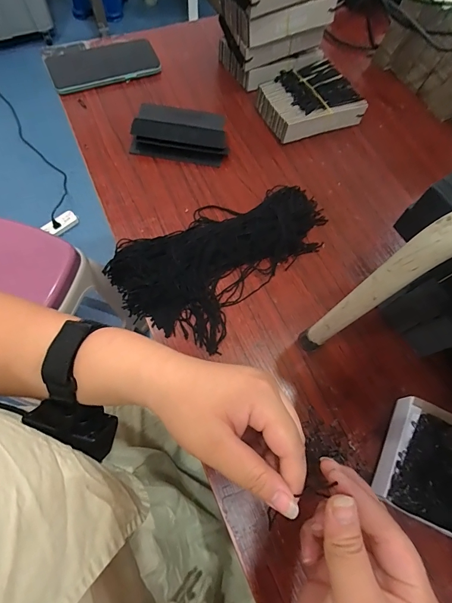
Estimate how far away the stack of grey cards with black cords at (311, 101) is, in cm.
50.5
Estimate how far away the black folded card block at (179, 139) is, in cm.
47.9
